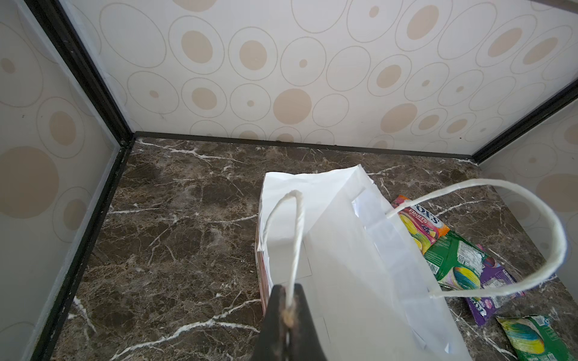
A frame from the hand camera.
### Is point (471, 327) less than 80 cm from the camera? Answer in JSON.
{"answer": true}

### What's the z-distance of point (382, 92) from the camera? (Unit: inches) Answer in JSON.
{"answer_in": 21.4}

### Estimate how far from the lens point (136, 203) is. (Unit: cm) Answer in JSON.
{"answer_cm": 43.1}

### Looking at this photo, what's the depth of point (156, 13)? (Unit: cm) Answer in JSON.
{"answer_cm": 35.9}

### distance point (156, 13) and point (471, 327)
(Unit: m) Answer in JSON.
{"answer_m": 0.854}

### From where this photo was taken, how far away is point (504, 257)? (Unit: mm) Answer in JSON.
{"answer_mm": 543}

